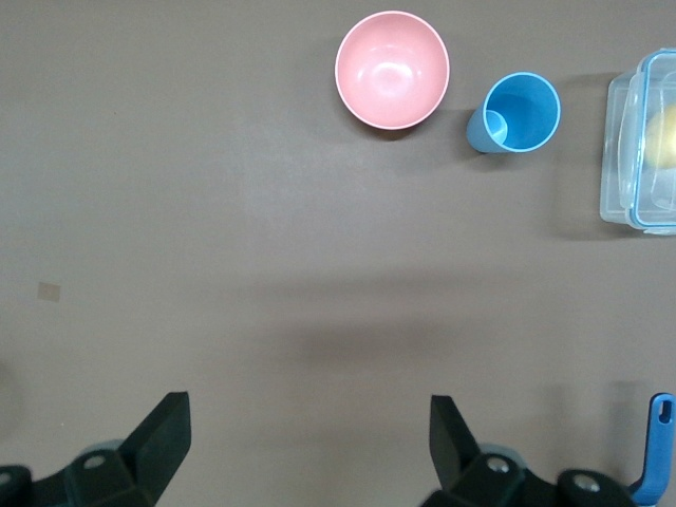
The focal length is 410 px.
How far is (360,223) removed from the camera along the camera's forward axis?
552 millimetres

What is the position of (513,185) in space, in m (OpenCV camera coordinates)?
(0.232, -0.094, 0.546)

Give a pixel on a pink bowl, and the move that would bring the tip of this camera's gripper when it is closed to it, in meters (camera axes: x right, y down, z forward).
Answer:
(391, 71), offset (0.075, -0.294, 0.355)

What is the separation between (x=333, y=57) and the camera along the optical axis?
53.0cm

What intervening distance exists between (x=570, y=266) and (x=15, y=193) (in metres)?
0.763

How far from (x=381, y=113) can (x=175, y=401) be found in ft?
1.513

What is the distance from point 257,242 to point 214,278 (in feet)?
0.252

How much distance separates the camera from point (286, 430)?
0.582 m

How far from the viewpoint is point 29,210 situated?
0.550 metres

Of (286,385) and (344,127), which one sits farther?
(286,385)

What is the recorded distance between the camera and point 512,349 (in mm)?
569

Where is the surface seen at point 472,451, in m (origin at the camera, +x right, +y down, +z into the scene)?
(0.037, 0.055, 0.114)

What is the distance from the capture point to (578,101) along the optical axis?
0.535 meters

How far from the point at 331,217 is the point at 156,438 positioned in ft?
1.456

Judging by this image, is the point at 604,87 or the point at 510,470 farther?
the point at 604,87

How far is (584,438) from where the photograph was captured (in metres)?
0.582

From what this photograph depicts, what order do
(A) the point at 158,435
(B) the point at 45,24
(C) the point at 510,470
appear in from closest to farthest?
1. (C) the point at 510,470
2. (A) the point at 158,435
3. (B) the point at 45,24

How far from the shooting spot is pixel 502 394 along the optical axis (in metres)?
0.576
